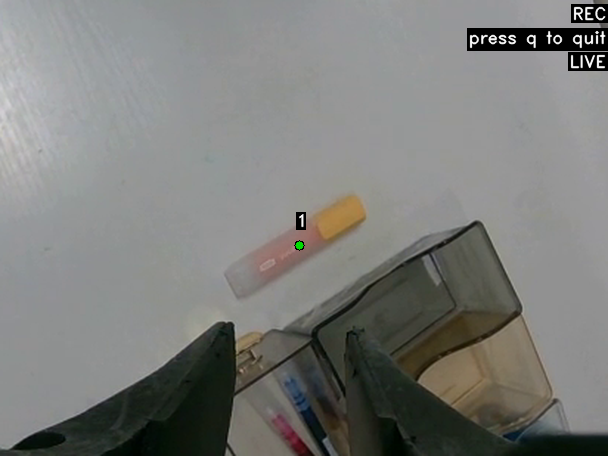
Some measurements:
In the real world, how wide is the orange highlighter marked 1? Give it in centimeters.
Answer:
2.6 cm
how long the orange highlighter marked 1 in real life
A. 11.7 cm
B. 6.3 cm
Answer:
A
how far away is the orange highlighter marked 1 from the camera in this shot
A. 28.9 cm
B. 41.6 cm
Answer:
B
